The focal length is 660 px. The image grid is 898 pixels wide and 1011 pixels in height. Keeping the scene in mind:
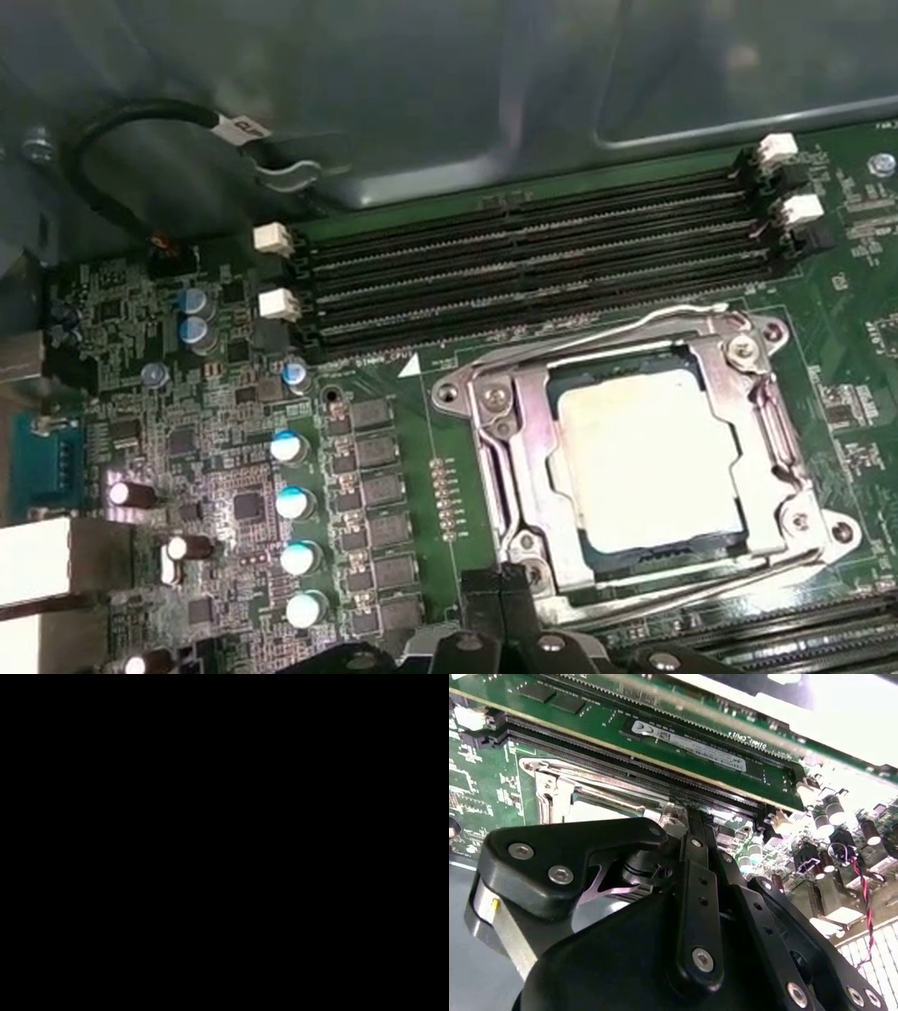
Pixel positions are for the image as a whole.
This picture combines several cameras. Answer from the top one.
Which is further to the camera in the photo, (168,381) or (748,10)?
(168,381)

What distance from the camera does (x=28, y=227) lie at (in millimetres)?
152

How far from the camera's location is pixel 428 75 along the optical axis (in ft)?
0.52

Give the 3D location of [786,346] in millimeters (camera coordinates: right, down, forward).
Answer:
(96, 3, 184)

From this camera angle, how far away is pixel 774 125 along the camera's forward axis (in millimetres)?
201

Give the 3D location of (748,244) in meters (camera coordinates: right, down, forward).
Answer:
(0.088, -0.027, 0.190)

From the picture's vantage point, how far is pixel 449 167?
0.20 metres

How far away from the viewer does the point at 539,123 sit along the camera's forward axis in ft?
0.60

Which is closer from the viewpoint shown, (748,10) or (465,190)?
(748,10)

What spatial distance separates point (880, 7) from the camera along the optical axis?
0.529 ft

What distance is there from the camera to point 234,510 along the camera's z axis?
174 mm

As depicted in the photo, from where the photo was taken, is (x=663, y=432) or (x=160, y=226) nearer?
(x=663, y=432)

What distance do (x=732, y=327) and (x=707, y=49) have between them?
2.90 inches

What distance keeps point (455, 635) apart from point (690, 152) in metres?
0.16

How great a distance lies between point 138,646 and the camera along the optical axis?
0.541 feet

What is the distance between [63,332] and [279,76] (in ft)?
0.33

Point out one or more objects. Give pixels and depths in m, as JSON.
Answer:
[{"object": "cpu", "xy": [649, 460], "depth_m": 0.167}]

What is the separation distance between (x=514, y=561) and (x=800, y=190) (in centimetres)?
13.0
